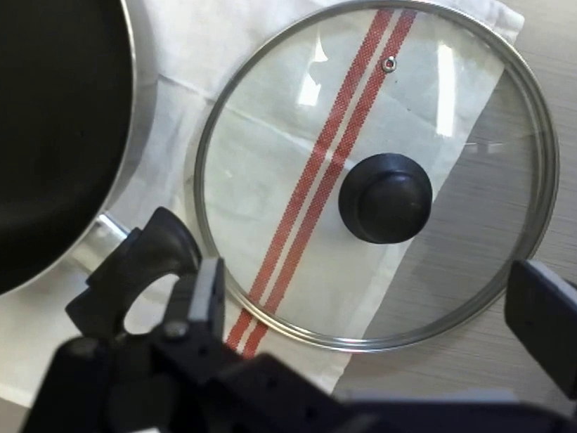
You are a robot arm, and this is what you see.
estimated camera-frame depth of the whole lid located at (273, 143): 14 inches.
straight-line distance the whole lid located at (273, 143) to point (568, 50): 8 inches.
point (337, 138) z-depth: 14 inches.
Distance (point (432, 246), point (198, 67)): 8 inches.
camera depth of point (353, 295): 15 inches.
